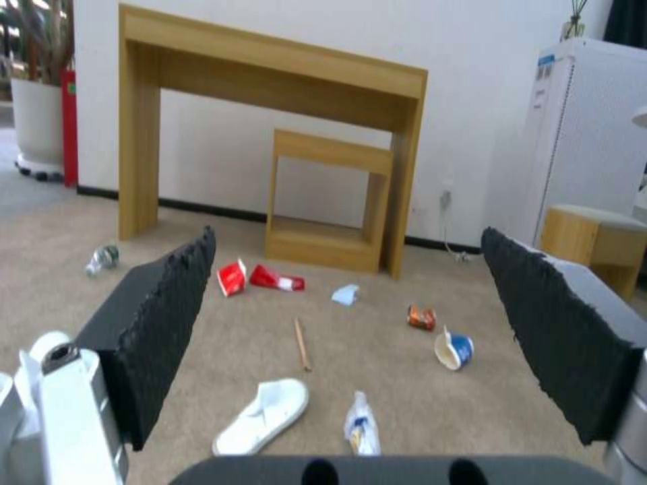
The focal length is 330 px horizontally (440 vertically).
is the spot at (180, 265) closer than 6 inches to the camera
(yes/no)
Yes
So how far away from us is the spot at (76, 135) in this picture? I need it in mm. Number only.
2048
